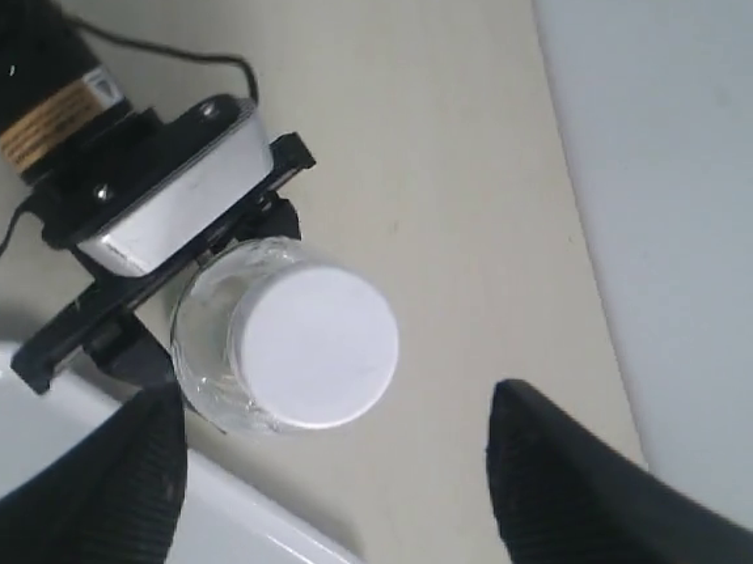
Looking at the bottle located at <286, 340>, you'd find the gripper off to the right in this shot.
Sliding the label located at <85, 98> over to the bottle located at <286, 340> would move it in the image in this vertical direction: down.
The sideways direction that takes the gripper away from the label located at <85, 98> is right.
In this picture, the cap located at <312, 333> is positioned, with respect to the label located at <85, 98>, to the right.
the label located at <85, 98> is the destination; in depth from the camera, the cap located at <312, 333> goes farther
